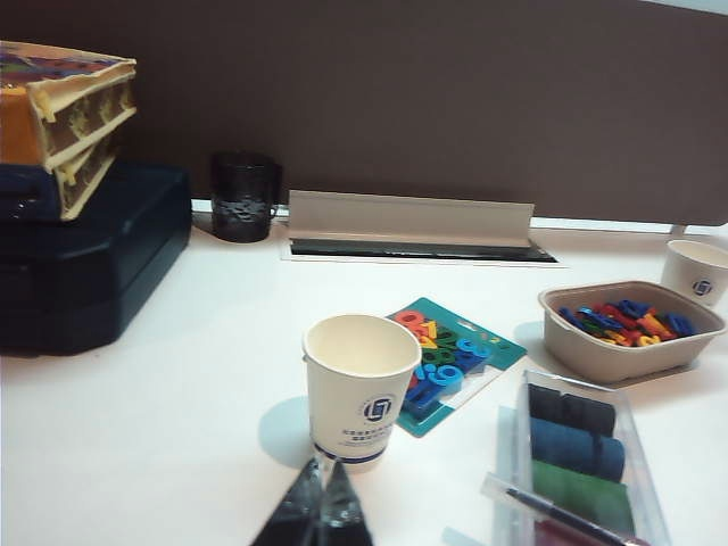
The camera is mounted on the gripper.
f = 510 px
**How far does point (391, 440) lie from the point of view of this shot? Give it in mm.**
about 371 mm

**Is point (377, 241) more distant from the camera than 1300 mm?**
no

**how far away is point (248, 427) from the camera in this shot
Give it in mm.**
about 366 mm

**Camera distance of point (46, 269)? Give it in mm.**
about 375 mm

